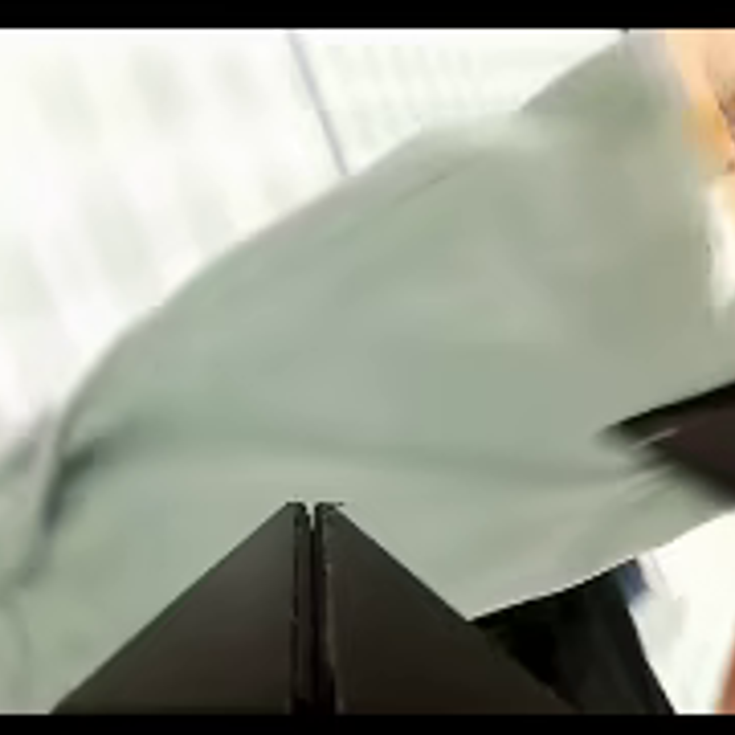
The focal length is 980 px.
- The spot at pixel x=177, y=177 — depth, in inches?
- 22 inches
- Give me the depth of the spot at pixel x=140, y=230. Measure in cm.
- 53 centimeters
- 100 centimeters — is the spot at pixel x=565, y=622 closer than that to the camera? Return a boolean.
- true
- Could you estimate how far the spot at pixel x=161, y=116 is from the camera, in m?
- 0.57 meters
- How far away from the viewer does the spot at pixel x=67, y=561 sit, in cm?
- 44 centimeters
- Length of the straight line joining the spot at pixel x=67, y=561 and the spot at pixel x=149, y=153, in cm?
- 24 centimeters
